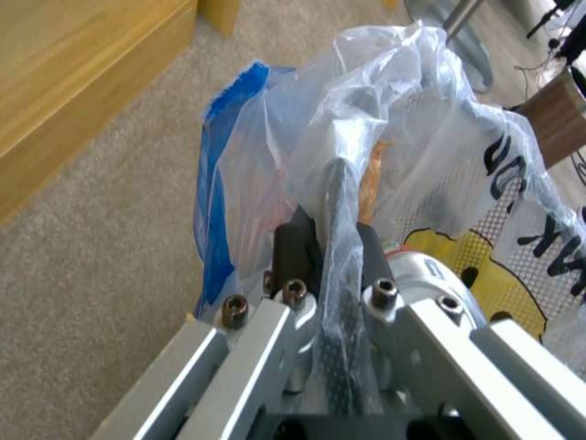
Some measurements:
Q1. quick q: the point at x=189, y=134 under 40 inches from the cam? True or false?
A1. True.

Q2. Please identify which of the translucent plastic bag at x=439, y=140 and the point at x=96, y=169 is nearest the camera.
A2. The translucent plastic bag at x=439, y=140.

Q3. Now find how far the translucent plastic bag at x=439, y=140 is from the point at x=189, y=134. Give it in inches. No need to be exact.
A3. 19 inches.

